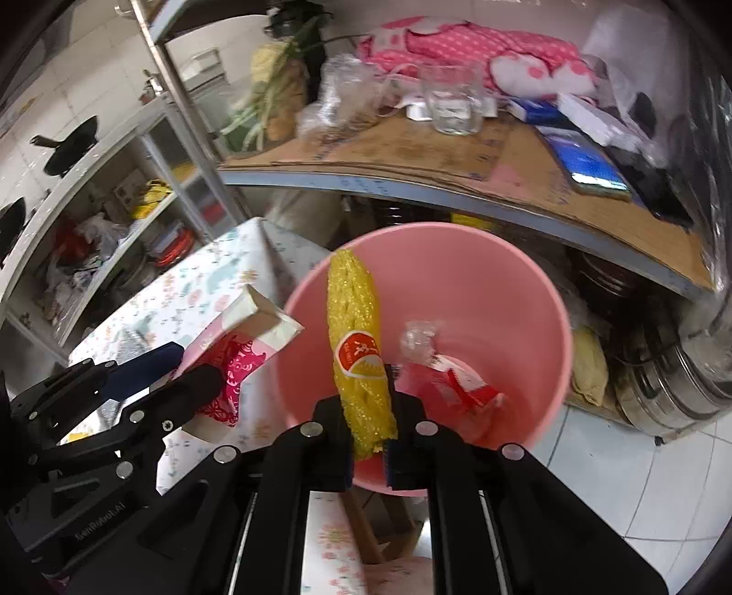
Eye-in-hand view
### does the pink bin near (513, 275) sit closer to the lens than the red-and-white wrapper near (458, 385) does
yes

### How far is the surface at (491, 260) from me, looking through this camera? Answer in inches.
9.0 inches

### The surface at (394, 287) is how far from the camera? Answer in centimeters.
28.9 centimeters

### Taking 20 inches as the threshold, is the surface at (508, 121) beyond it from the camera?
no

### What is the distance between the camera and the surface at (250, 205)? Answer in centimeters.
60.5 centimeters

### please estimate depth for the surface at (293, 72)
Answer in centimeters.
35.9 centimeters

